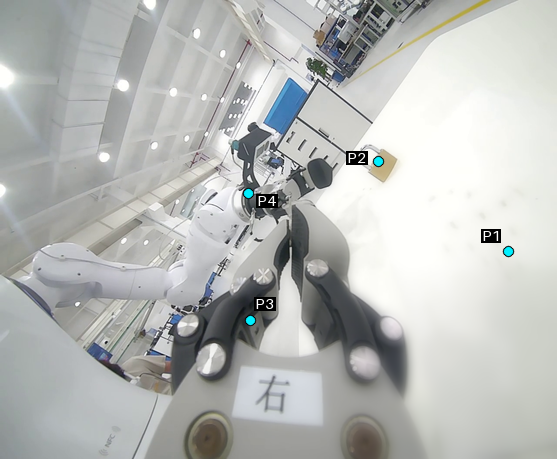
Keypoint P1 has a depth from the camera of 133 mm.
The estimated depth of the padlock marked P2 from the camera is 328 mm.
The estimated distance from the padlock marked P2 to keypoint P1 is 225 mm.
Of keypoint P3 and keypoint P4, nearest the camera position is keypoint P3.
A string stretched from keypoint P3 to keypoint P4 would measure 313 mm.
